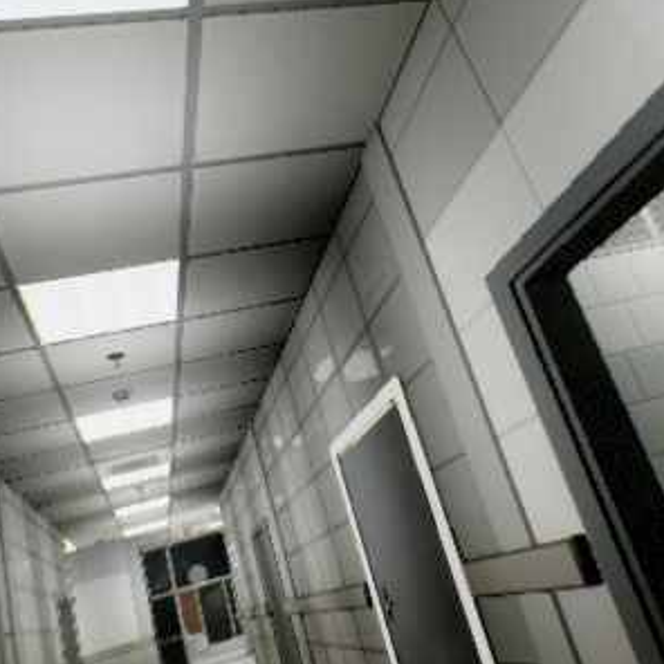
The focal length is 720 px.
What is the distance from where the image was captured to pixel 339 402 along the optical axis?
5.35 meters

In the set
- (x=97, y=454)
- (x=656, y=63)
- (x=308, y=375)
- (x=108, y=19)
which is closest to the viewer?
(x=656, y=63)

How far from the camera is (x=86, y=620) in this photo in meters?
15.7

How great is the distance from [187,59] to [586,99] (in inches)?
61.6

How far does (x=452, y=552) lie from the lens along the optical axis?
3.86 metres

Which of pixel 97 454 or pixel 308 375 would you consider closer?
pixel 308 375

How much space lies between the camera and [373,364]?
4504 millimetres

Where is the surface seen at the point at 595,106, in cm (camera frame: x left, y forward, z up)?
(-80, 219, 69)

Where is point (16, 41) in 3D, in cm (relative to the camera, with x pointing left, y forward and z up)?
(113, 251, 105)

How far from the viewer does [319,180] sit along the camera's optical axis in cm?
404

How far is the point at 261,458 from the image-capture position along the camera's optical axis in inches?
354

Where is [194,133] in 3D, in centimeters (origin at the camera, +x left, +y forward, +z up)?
(65, 332, 94)

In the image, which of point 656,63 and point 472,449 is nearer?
point 656,63

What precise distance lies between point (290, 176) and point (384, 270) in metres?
0.74

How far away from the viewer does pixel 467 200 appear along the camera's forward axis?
3019 mm

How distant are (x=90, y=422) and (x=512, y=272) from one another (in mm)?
5487

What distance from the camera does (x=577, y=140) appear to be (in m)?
2.30

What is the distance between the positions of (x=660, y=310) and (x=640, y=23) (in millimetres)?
2049

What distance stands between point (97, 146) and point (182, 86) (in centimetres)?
52

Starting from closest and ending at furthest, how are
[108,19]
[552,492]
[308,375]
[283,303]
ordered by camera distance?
[108,19], [552,492], [283,303], [308,375]

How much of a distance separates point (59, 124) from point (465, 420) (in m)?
2.23

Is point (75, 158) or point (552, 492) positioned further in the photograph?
point (75, 158)

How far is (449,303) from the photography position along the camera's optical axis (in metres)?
3.36
